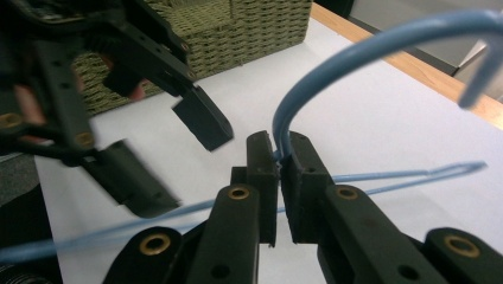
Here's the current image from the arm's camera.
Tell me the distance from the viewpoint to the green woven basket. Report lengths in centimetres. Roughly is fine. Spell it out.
Thirty-five centimetres

